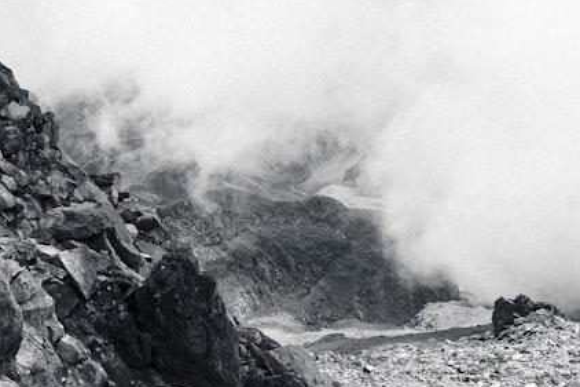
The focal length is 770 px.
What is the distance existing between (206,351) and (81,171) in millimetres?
11975

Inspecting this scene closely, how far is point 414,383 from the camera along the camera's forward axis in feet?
187

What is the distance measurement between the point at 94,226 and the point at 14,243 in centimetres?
338

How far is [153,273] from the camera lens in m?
22.5

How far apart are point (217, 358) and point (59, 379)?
4.57 m

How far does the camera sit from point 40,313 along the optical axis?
19866 mm

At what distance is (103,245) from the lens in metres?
25.0

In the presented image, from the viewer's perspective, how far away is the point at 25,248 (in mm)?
21806

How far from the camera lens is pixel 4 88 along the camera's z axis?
31.5m

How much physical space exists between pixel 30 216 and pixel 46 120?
8.66 metres

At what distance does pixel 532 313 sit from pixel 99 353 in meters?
61.5

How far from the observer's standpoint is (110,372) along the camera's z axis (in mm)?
20562

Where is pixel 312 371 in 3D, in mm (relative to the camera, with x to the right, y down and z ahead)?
(611, 5387, 23744)

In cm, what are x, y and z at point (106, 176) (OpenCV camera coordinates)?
(-836, -75, 3432)

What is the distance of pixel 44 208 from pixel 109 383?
8287mm

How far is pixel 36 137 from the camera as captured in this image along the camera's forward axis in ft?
96.2

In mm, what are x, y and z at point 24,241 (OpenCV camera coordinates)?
(-7993, 1448, 22266)

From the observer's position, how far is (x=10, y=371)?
17334 millimetres
